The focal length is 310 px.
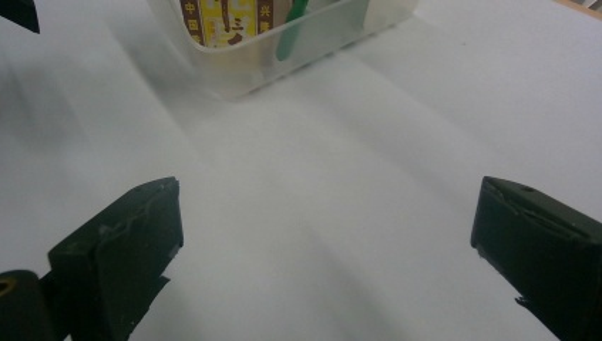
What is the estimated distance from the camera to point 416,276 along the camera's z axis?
0.536ft

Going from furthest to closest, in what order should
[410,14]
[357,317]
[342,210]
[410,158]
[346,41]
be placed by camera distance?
[410,14] > [346,41] > [410,158] > [342,210] > [357,317]

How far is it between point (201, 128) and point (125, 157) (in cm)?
5.3

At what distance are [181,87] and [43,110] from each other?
10.3cm

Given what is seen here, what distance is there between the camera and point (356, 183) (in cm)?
19.5

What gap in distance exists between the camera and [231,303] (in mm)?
157

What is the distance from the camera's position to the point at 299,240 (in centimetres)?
17.5

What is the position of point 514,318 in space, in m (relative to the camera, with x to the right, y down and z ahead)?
(0.105, 0.073, 0.151)

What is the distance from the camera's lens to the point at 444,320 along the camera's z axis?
0.151 metres

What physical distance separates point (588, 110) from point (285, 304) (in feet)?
0.844

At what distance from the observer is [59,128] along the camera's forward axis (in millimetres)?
221

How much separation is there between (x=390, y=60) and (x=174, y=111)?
0.180m

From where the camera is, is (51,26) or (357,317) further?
(51,26)

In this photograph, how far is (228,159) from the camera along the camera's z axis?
8.10 inches

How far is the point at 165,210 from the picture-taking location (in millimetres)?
78

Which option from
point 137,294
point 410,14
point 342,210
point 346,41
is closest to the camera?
point 137,294

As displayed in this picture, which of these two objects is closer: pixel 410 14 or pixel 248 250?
pixel 248 250

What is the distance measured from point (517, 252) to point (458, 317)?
10.0 centimetres

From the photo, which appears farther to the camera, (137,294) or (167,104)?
(167,104)

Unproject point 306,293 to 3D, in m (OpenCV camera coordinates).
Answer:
(0.003, 0.063, 0.159)

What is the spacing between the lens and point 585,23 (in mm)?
291

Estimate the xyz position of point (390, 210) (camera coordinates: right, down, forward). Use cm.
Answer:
(5.3, 2.4, 18.5)

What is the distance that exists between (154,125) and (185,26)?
0.238 ft
